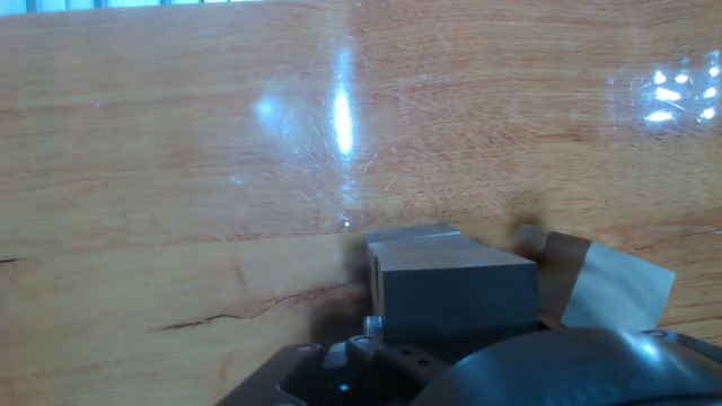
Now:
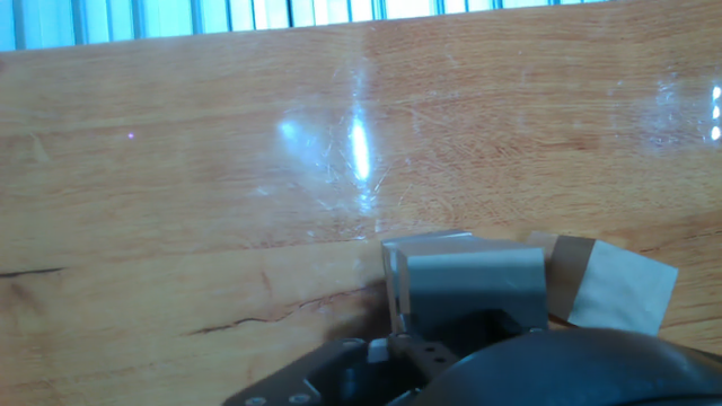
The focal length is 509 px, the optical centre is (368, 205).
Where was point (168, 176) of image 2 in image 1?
[133, 161]
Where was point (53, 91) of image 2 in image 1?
[5, 65]
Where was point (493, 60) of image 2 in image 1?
[488, 42]
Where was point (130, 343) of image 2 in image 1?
[93, 339]
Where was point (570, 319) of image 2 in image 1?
[562, 321]
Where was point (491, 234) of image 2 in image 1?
[480, 228]
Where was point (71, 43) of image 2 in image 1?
[23, 10]
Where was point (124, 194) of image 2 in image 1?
[85, 180]
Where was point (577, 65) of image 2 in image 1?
[576, 51]
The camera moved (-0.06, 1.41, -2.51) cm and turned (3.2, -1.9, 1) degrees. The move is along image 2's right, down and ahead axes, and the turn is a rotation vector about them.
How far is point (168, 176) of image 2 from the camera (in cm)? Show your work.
In image 1: (133, 161)
Lens distortion: small
Without the rotation = (133, 161) rotated by (-3.2, 1.9, -1) degrees = (153, 194)
Disparity in y = 194 - 176 = 18 px
Pixels from centre = 194 - 205 = -11 px
Depth = (focal length * move down - pixels from centre * move ahead) / disparity = (509 * 1.41 - (-11) * (-2.51)) / 18 = (717.69 - 27.61) / 18 = 690.08 / 18 = 38.3 cm
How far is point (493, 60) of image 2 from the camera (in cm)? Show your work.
In image 1: (488, 42)
Lens distortion: small
Without the rotation = (488, 42) rotated by (-3.2, 1.9, -1) degrees = (501, 69)
Disparity in y = 69 - 60 = 9 px, too small to triangulate
Depth by eye ~ 39.3 cm
